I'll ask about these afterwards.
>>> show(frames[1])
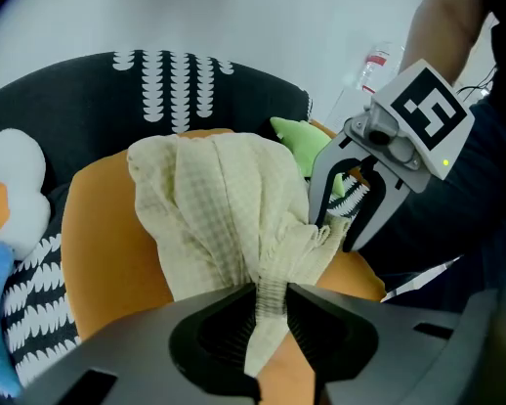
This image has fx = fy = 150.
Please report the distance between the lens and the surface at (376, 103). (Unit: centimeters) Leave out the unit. 8.8
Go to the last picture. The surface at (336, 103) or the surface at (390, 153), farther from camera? surface at (336, 103)
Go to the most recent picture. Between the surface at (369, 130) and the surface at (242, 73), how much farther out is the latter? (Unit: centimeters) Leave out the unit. 27.2
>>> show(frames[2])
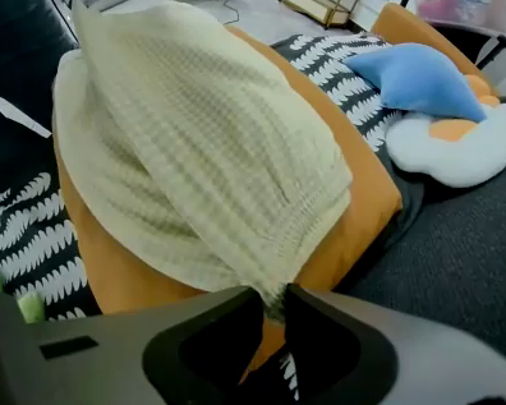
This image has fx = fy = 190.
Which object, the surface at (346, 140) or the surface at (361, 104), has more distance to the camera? surface at (361, 104)
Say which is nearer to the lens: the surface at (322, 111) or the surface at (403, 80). surface at (322, 111)
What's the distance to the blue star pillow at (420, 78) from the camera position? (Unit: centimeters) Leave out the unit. 26.4
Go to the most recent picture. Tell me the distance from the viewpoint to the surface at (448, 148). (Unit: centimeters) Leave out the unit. 22.9
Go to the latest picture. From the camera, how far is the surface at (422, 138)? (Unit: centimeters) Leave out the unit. 27.5
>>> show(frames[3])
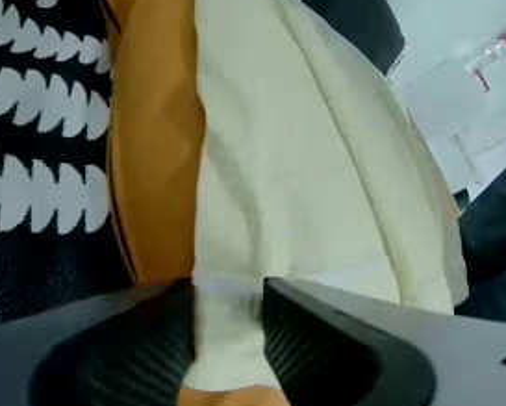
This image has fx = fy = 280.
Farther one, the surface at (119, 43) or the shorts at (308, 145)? surface at (119, 43)
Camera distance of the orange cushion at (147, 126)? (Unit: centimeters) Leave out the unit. 14.8
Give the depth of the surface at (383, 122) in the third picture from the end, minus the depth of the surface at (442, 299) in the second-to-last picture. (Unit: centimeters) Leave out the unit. -3.1
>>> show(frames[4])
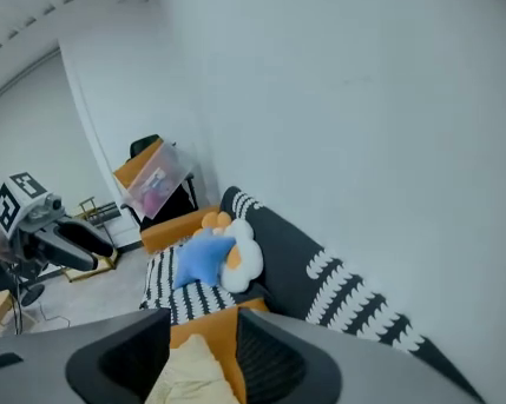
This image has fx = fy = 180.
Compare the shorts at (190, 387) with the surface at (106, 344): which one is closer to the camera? surface at (106, 344)
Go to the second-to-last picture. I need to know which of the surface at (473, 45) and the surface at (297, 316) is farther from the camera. surface at (473, 45)
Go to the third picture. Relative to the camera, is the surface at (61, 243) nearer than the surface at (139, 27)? Yes.
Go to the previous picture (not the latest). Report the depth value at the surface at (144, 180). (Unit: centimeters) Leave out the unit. 14.5
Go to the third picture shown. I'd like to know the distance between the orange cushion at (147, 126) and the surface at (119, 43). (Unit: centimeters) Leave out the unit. 9.4
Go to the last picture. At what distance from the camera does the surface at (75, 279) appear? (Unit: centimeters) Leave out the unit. 126.4
